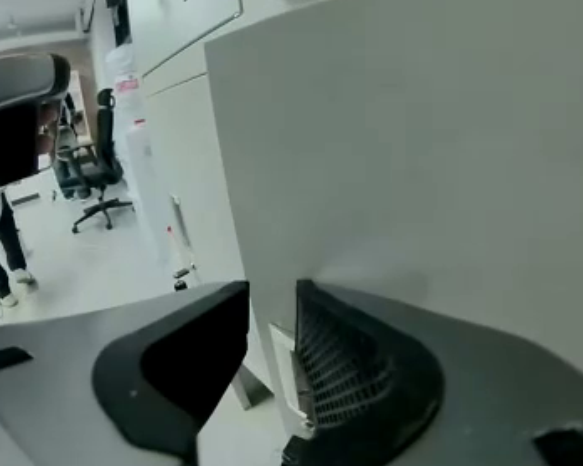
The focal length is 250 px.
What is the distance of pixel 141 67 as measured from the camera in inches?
10.64

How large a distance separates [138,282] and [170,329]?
64.00 inches

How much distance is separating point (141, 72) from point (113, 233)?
212.6 centimetres

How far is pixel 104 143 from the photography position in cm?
180.6

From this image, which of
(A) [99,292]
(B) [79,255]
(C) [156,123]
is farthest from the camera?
(B) [79,255]

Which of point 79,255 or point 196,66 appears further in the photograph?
point 79,255

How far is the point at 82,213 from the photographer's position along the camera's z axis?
2332 mm

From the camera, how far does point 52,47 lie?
7.332ft

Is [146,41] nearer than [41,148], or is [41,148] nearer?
[41,148]

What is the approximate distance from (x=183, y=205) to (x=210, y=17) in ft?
0.802

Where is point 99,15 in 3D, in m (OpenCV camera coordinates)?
(-2.666, -2.782, 2.038)

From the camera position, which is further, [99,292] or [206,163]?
[99,292]

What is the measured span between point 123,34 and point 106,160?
198.7 cm

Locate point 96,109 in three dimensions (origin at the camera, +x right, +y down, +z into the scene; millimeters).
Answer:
(-3194, -1812, 3081)

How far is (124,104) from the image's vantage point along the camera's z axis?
112.3cm

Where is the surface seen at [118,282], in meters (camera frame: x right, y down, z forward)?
(-1.044, 0.356, 1.405)

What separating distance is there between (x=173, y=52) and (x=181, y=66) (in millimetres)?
24

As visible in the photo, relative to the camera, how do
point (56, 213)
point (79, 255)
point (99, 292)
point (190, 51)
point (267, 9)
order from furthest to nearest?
point (56, 213)
point (79, 255)
point (99, 292)
point (190, 51)
point (267, 9)

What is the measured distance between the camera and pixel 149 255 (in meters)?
1.647

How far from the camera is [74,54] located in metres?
2.508

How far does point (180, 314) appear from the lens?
8.1cm

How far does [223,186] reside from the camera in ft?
0.732

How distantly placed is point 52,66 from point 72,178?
2474 mm
